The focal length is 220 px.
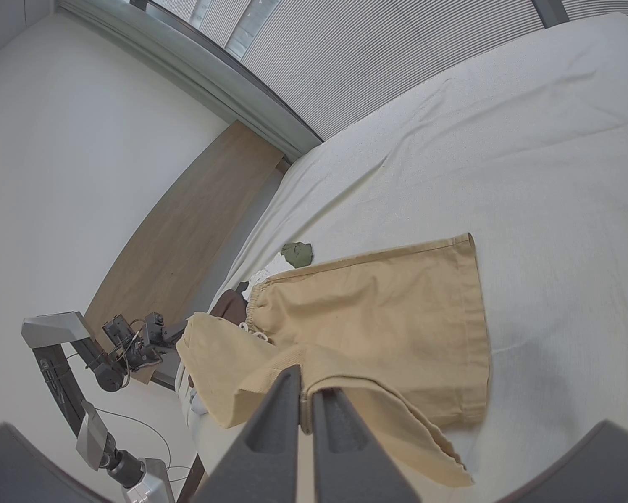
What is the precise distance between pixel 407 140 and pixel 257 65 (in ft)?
3.46

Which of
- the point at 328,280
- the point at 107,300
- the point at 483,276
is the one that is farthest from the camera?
the point at 107,300

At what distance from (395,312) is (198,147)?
1.35 m

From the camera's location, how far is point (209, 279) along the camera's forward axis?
1.00 meters

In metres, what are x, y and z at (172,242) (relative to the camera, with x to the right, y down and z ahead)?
(-0.673, -0.047, 0.919)

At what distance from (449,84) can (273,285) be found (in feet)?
2.73

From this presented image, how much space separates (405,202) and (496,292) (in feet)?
0.83

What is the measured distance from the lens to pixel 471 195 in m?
0.30

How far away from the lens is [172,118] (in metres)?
1.04

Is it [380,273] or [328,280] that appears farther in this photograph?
[328,280]

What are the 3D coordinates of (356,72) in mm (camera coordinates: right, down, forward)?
(214, -874, 888)

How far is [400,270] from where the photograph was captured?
0.33m

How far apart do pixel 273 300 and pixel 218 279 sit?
0.70 metres

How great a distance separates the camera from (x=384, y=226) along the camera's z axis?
0.42 metres

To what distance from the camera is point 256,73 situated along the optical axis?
3.422 ft

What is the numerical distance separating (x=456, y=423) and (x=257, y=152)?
1.45 m

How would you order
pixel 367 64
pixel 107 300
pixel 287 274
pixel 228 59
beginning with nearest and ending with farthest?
1. pixel 287 274
2. pixel 107 300
3. pixel 367 64
4. pixel 228 59

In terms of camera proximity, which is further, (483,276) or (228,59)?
(228,59)

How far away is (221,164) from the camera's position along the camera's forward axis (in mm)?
1123

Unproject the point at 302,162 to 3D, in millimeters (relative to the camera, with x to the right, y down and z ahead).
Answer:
(-63, -517, 1215)

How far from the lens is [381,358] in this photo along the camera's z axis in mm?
258

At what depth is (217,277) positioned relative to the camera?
1027 mm

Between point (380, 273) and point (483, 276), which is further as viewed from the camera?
point (380, 273)
